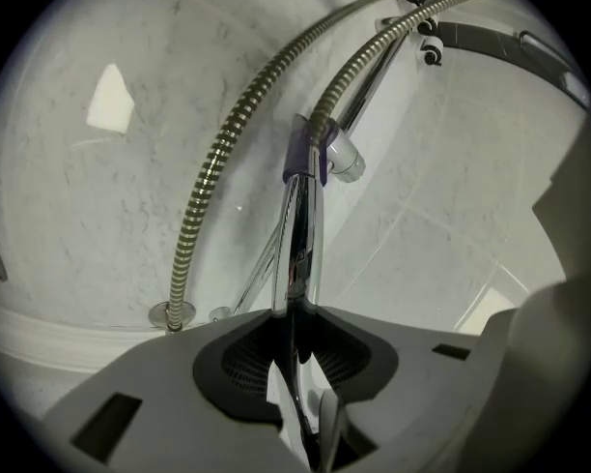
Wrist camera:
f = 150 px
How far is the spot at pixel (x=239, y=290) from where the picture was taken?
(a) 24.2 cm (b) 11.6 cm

(a) 24.2 cm

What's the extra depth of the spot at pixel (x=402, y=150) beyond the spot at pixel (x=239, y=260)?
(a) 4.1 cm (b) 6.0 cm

(b) 6.0 cm

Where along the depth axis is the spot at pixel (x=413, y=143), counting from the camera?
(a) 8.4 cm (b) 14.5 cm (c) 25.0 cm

(c) 25.0 cm

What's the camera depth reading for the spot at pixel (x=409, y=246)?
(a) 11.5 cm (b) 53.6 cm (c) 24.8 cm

(c) 24.8 cm

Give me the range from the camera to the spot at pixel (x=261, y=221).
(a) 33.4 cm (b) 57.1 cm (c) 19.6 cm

(c) 19.6 cm

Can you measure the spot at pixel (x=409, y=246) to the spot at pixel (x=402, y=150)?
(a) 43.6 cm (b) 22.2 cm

(b) 22.2 cm

